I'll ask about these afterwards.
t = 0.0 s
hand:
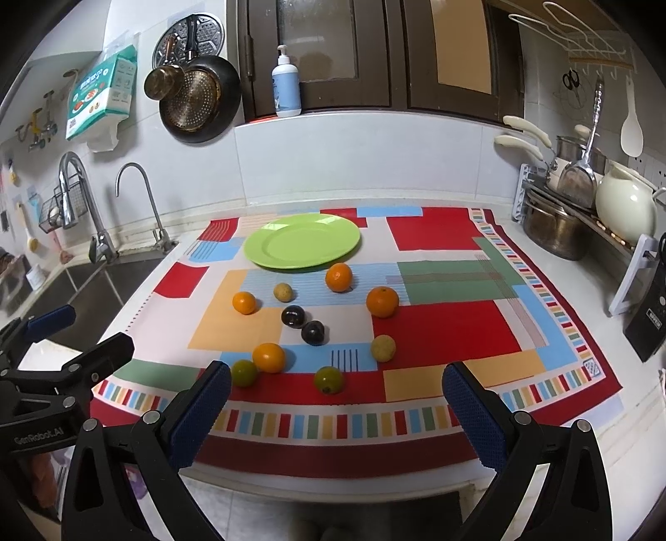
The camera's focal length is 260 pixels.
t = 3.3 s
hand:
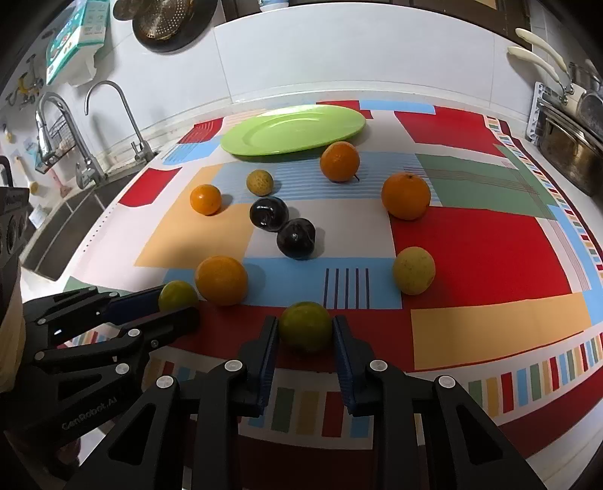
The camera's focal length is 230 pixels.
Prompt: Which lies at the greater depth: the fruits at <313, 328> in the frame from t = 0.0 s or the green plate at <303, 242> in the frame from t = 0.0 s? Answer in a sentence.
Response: That's the green plate.

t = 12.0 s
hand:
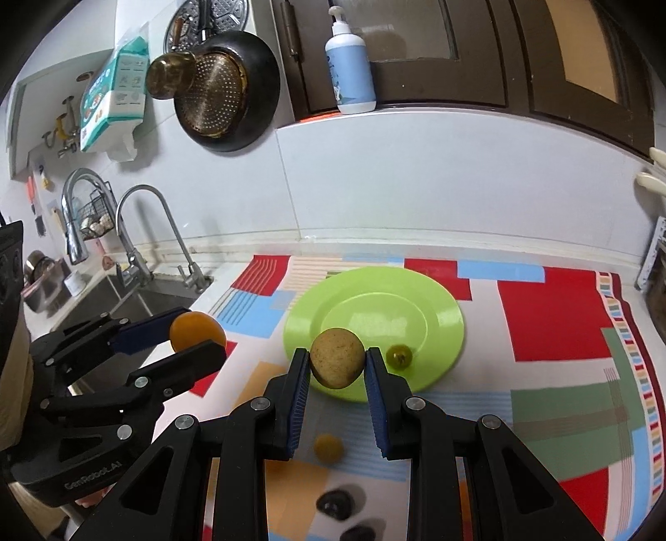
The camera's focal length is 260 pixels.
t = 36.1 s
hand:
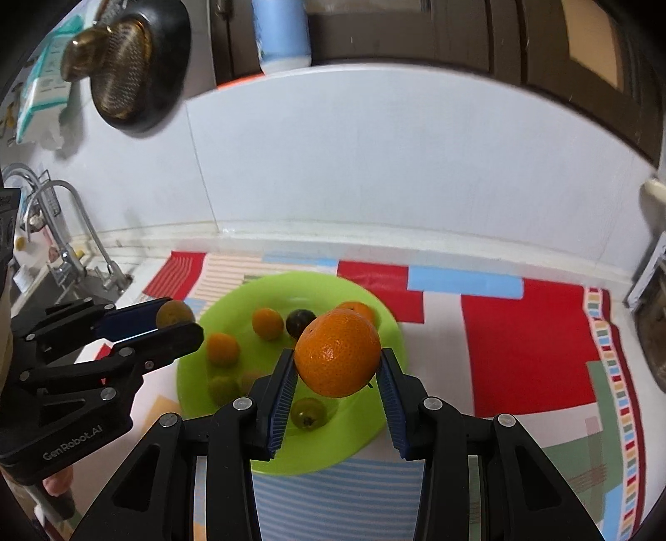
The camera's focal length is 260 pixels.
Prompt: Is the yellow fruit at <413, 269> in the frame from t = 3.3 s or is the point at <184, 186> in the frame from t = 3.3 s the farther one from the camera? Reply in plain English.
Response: The point at <184, 186> in the frame from t = 3.3 s, by depth.

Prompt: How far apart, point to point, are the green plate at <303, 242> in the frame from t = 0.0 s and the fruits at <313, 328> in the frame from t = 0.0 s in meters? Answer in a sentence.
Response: They're about 0.251 meters apart.

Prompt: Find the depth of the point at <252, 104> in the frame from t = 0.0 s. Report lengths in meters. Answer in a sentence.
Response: The point at <252, 104> in the frame from t = 0.0 s sits about 0.494 meters away.

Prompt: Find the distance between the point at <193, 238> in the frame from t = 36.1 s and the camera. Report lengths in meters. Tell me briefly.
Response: Roughly 0.354 meters.

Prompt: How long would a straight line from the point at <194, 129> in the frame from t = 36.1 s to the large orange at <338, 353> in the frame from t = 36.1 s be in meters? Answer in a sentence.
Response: The distance is about 0.322 meters.

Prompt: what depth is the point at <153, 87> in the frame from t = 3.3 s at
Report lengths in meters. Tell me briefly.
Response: Roughly 0.362 meters from the viewpoint.

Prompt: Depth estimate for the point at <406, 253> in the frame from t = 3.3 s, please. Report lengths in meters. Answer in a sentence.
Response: That's 0.128 meters.

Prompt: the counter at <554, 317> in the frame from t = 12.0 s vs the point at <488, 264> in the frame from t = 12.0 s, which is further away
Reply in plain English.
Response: Farther: the point at <488, 264> in the frame from t = 12.0 s

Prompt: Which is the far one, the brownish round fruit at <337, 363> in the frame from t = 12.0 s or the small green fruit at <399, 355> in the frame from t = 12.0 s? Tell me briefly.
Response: Probably the small green fruit.

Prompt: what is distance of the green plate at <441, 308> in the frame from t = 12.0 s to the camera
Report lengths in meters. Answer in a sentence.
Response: That's 0.303 meters.

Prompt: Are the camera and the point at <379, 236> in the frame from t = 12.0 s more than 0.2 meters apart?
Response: yes

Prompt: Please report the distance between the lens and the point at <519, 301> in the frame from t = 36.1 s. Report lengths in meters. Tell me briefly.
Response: Close to 0.260 meters.

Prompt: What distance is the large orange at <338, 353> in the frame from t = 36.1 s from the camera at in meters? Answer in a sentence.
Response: The camera is 0.097 meters from the large orange at <338, 353> in the frame from t = 36.1 s.

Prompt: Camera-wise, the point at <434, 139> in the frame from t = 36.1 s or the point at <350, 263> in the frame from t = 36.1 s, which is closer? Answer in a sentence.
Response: The point at <434, 139> in the frame from t = 36.1 s is closer.

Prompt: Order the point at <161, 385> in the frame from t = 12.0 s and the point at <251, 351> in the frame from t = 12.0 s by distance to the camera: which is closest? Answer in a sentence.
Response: Pretty sure it's the point at <161, 385> in the frame from t = 12.0 s.

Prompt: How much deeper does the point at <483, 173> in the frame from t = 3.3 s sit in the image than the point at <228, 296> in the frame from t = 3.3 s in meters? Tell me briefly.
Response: Just about 0.080 meters.

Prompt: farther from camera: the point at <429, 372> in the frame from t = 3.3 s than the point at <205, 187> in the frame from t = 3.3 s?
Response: no

